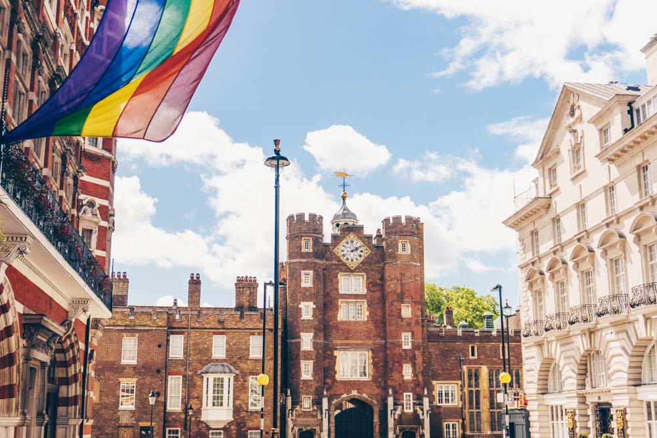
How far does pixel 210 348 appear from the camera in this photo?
55.1 metres

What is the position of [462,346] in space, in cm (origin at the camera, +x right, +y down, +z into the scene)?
(1054, 1000, 5903)

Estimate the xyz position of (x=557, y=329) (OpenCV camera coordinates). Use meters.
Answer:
(10.67, 5.14, 35.06)

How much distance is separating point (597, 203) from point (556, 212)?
444cm

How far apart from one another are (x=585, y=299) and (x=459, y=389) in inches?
1046

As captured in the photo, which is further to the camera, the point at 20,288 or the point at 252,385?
the point at 252,385

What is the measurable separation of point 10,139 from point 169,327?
4413cm

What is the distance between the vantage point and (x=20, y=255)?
1432 centimetres

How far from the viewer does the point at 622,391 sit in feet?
95.6

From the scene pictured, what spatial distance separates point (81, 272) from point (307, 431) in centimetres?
3827

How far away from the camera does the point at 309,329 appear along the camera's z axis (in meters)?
57.1

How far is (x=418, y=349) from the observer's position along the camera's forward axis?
5712cm

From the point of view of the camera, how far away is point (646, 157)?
1123 inches

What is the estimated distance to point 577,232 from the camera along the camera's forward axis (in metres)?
34.2

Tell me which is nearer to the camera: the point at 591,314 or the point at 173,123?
the point at 173,123

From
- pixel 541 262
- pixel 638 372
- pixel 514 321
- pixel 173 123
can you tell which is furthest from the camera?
pixel 514 321

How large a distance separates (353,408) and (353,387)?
5.65 feet

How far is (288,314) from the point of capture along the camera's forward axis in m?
57.8

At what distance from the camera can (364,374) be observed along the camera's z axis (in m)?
57.2

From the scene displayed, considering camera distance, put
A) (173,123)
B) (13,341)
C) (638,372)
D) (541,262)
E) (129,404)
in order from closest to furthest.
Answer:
(173,123)
(13,341)
(638,372)
(541,262)
(129,404)

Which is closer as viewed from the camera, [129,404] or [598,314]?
[598,314]

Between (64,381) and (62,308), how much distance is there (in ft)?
10.1

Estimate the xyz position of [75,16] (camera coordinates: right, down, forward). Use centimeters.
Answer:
(-831, -666, 2469)
